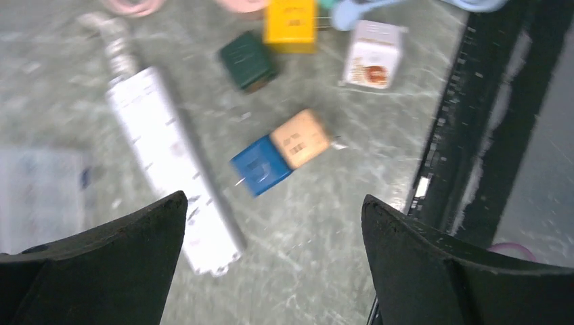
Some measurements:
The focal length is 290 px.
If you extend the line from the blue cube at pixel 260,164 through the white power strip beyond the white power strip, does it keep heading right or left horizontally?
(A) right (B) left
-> (B)
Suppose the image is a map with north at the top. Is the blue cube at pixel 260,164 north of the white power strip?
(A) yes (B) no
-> (B)
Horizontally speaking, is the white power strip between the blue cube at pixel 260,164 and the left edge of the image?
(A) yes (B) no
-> (A)
